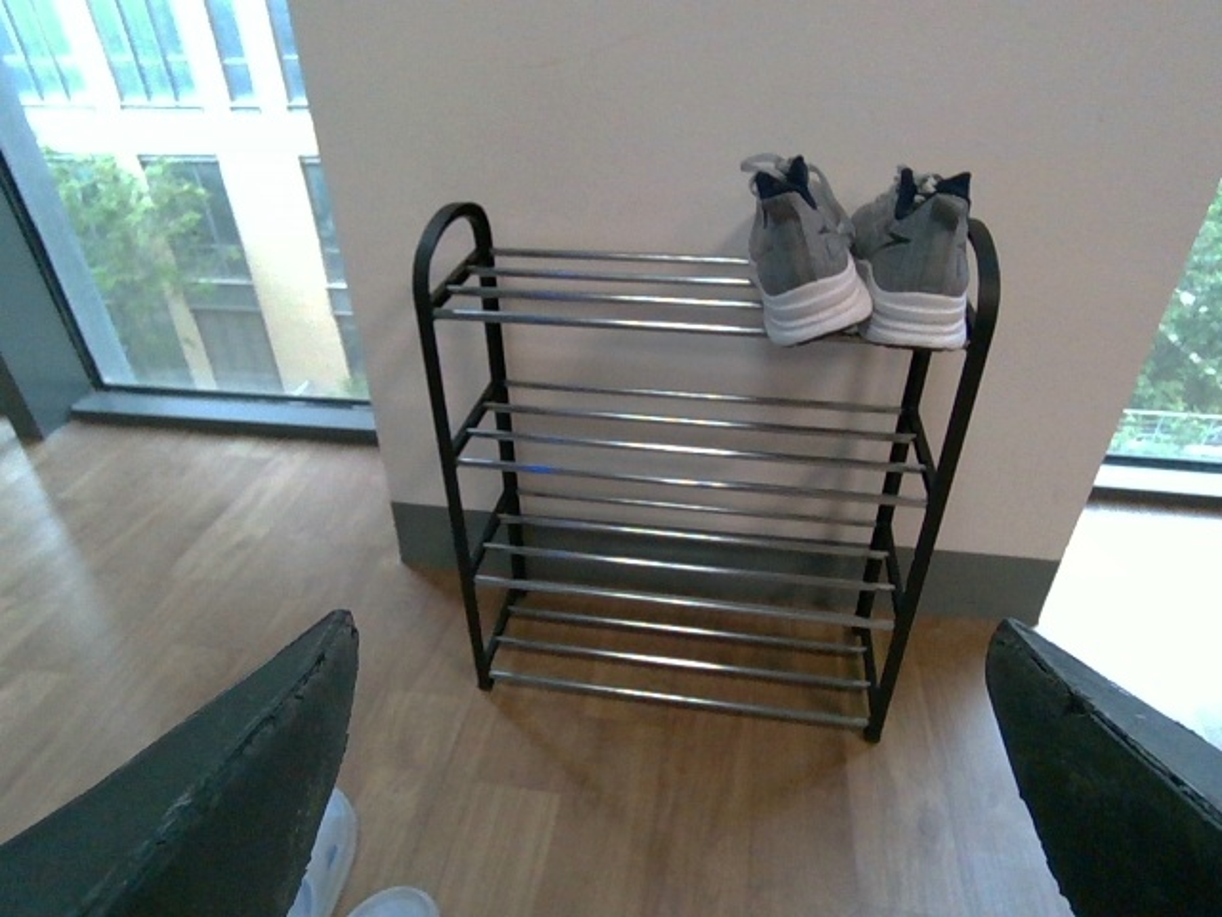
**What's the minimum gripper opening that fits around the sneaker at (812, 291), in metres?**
about 0.076 metres

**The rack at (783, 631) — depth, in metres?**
about 0.978 metres

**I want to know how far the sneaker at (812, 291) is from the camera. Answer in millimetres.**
about 547 millimetres

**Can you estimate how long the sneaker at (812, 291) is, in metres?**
about 0.130 metres

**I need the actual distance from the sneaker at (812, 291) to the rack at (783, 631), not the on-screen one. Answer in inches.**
about 21.8 inches

